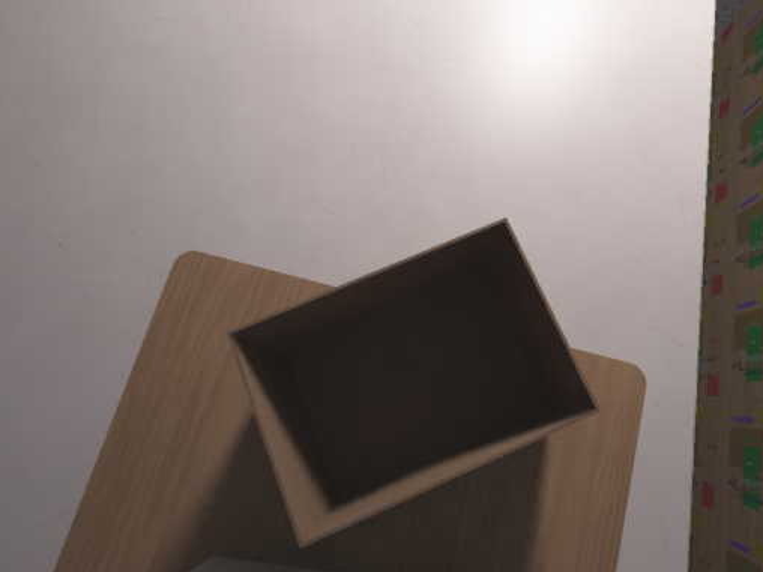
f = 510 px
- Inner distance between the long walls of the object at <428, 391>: 0.090 m
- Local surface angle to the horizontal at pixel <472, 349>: 0°
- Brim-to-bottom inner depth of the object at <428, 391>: 0.088 m
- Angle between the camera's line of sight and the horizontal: 76°
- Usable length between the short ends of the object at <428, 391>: 0.130 m
